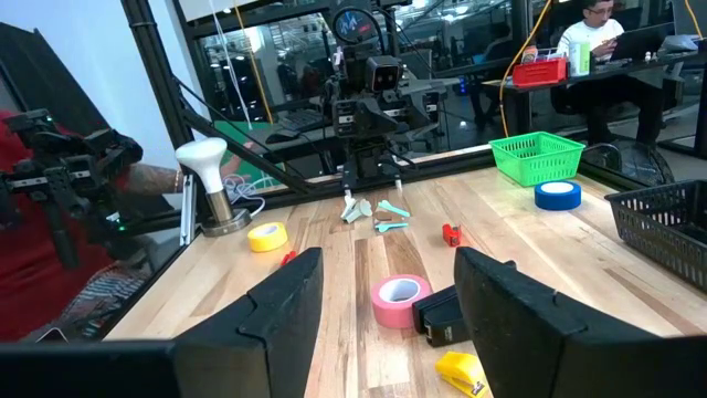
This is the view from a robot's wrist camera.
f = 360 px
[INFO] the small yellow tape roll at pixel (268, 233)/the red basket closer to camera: small yellow tape roll
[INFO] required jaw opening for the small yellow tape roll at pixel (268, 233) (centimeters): 6.0
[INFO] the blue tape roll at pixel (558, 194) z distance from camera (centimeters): 51.6
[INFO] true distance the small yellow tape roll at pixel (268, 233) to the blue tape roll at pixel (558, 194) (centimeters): 44.3
